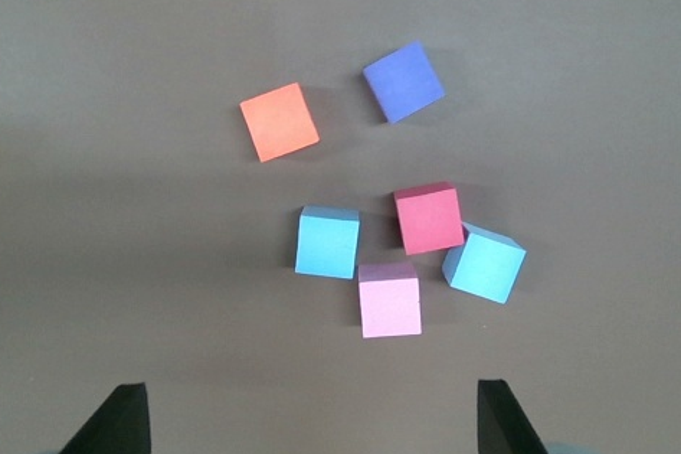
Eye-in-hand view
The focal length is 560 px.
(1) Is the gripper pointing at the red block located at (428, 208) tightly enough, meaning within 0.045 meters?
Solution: No
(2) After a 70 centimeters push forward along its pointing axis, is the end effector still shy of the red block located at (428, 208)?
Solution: No
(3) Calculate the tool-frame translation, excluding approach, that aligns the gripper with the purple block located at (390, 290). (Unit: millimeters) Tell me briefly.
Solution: Shift 55 millimeters right and 90 millimeters down.
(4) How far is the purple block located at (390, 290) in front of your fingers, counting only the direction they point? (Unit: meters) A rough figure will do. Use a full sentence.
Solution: Projected onto the approach axis, the distance from the fingertips to the purple block located at (390, 290) comes to 0.39 meters.
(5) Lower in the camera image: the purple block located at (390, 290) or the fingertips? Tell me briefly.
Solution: In the camera image, the fingertips appear lower than the purple block located at (390, 290).
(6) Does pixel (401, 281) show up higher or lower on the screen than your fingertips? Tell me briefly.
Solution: Pixel (401, 281) is higher in the picture.
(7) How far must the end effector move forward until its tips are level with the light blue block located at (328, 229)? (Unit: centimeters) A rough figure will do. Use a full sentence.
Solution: For the fingertips to be even with the light blue block located at (328, 229), the arm must advance 39 centimeters.
